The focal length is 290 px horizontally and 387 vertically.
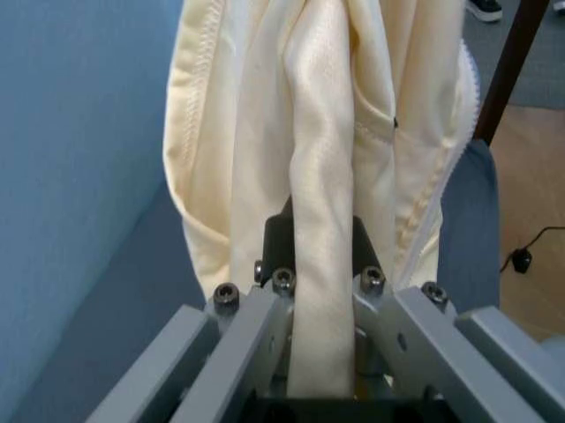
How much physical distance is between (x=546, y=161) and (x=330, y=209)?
1.332 m

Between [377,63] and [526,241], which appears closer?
[377,63]

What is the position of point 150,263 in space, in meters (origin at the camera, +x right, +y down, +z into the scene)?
(-0.233, 0.068, 0.512)

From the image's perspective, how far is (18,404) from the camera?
42.2 centimetres

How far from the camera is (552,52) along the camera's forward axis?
1.400m

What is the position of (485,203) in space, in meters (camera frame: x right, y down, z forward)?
(0.343, -0.013, 0.476)

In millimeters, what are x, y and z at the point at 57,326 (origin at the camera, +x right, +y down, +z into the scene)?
(-362, 138, 462)

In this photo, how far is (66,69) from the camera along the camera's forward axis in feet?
1.387

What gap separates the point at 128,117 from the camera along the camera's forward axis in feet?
1.734

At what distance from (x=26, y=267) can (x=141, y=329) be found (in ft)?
0.567

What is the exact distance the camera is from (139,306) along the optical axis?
1.547ft

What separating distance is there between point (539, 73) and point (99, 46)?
1739 mm

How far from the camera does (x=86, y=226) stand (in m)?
0.486

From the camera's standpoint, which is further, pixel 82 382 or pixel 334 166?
pixel 82 382

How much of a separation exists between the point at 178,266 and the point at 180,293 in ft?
0.137

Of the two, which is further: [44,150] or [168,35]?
[168,35]

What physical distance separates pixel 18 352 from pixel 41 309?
49 millimetres

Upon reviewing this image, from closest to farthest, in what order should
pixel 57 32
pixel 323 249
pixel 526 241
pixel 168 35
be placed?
pixel 323 249 → pixel 57 32 → pixel 168 35 → pixel 526 241

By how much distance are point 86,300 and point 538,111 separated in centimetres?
160.1

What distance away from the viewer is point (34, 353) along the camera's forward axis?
1.434 feet

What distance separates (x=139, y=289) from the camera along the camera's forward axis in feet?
1.600

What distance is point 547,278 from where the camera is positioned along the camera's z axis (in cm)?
81.1

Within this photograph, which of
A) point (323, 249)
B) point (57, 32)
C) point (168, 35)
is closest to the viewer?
point (323, 249)
